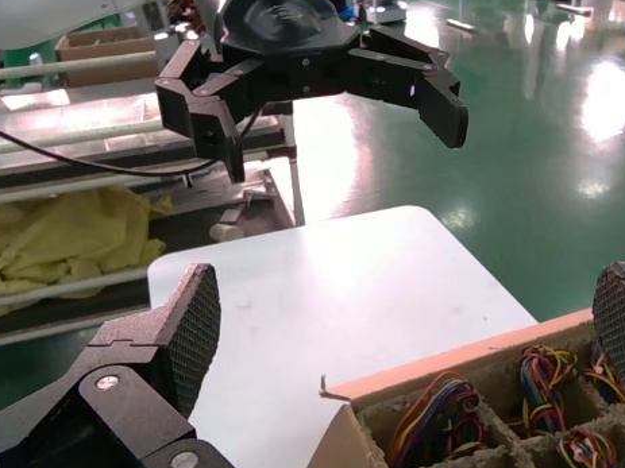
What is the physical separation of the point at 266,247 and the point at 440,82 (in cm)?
85.3

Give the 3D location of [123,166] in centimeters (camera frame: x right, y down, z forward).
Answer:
(-39.1, -14.0, 127.2)

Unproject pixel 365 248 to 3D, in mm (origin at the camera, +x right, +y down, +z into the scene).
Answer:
(100, 28, 1099)

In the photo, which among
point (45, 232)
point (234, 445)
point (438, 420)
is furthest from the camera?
point (45, 232)

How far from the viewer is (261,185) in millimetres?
1773

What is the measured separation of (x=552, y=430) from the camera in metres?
0.430

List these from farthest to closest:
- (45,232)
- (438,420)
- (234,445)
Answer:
(45,232) → (234,445) → (438,420)

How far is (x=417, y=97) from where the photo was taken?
1.017 feet

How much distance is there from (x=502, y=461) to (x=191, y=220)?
4.355 ft

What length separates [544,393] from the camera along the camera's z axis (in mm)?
440

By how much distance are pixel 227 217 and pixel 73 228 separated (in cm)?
40.5

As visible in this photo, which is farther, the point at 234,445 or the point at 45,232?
the point at 45,232

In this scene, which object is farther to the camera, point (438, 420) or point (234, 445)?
point (234, 445)

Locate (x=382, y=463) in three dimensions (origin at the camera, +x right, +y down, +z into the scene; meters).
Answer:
(0.049, 0.159, 0.401)

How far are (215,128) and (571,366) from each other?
0.360 metres

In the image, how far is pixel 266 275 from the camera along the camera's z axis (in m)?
1.052

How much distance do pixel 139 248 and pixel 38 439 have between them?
143.5cm

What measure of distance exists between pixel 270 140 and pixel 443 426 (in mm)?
882

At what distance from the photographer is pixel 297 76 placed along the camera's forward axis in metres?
0.323

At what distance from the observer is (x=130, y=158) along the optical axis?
1.271 meters

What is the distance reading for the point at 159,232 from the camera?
5.269 feet

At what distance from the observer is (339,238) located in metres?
1.138
